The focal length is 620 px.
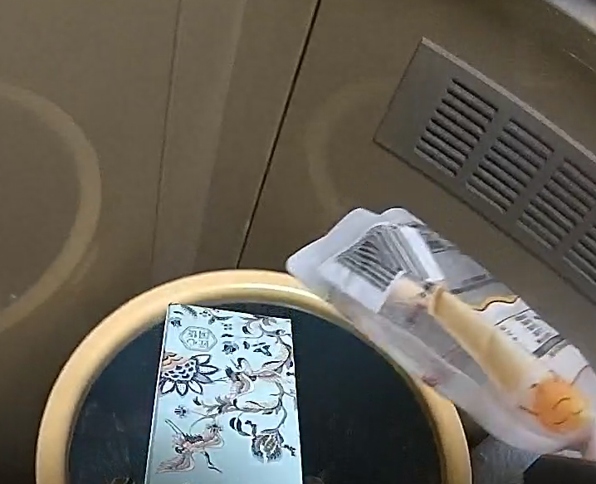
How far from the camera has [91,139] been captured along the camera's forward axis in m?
0.303

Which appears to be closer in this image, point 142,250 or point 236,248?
point 142,250

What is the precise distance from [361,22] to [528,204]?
0.143 meters

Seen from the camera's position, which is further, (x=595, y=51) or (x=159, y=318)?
(x=159, y=318)

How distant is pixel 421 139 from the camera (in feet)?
1.215

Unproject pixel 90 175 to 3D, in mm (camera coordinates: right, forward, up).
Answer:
(-111, 321, 38)

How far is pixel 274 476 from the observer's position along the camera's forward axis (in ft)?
0.453

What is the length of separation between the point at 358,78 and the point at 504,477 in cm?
27.8

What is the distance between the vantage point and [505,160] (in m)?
0.347

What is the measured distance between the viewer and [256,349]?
17.3 centimetres

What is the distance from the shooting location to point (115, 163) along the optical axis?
0.341m

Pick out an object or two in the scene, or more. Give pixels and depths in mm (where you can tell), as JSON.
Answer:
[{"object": "grey vent grille", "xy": [558, 188], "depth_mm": 337}, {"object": "pouch", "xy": [468, 336]}, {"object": "long pale blue floral box", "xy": [223, 437], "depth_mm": 144}]

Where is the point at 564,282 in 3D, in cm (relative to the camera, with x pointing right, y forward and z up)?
(17.1, 37.2, -2.1)

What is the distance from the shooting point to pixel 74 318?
0.398 metres

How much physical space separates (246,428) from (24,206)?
0.611 ft

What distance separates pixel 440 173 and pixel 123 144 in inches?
7.45

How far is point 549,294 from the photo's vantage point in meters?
0.385
